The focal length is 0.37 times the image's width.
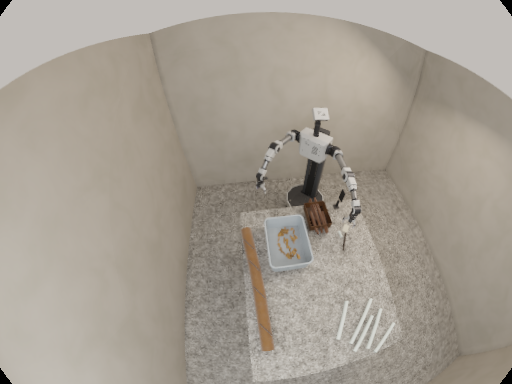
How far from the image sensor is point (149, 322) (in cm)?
114.5

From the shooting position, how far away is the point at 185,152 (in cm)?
269.7

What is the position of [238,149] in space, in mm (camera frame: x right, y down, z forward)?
(-264, -641, 2767)

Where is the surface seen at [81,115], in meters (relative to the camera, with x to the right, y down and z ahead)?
(-1.066, -0.468, 0.718)

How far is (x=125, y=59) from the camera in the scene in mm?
1060

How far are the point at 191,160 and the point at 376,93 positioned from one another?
10.037ft

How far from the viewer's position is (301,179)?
325.8 centimetres

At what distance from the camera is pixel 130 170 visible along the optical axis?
1313mm

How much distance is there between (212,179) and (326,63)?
2.529 metres

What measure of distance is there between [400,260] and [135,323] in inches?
128.64

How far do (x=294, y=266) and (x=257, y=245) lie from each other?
40.9cm

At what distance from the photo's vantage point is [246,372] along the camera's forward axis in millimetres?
1384

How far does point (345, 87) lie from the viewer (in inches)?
81.66

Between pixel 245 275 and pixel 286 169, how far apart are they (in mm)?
2099

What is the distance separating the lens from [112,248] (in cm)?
97.8

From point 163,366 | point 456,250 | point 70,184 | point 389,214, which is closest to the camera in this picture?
point 70,184

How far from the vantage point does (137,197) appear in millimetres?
1396

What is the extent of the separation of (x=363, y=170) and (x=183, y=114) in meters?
3.372

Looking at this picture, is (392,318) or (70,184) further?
(392,318)

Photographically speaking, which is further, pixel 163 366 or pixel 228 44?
pixel 228 44

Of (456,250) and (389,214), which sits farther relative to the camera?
(389,214)

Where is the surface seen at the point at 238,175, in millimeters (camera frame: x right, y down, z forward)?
(-298, -281, 3170)

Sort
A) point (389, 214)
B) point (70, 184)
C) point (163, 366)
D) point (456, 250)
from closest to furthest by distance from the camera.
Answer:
point (70, 184) → point (163, 366) → point (456, 250) → point (389, 214)
